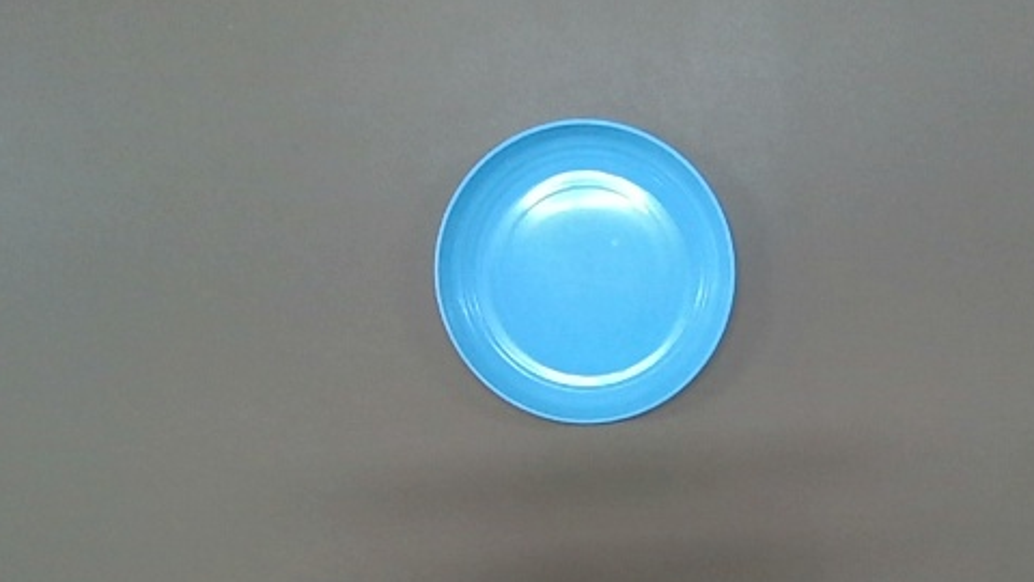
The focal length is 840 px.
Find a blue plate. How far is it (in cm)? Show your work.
Location: (582, 244)
Endpoints: (584, 121), (584, 423)
Size in pixels = 423 - 121 = 302 px
True size ≈ 19.8 cm
Depth = focal length · true size / size in pixels = 840 · 19.8 / 302 = 55.1 cm
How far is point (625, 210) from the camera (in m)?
0.558
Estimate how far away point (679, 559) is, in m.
0.610
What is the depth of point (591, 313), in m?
0.570
